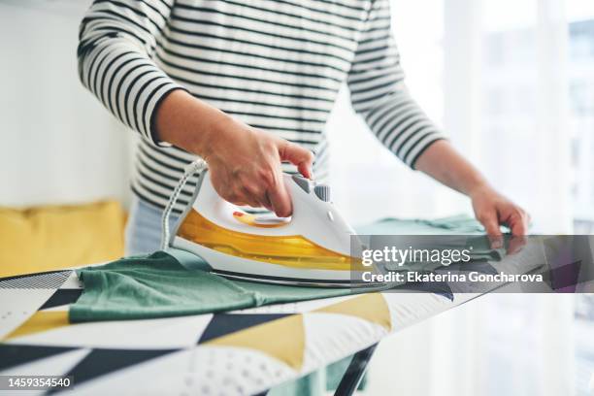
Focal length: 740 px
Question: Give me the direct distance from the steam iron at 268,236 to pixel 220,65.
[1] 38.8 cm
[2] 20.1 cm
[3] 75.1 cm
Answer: [1] 38.8 cm

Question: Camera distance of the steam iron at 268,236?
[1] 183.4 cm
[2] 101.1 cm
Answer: [2] 101.1 cm

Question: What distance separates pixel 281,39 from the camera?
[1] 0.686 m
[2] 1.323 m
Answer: [2] 1.323 m

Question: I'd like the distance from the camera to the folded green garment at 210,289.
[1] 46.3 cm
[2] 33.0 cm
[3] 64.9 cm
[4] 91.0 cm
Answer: [4] 91.0 cm

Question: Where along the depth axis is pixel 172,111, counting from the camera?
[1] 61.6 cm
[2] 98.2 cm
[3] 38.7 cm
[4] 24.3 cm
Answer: [2] 98.2 cm

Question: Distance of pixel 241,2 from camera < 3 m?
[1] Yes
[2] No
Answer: [1] Yes

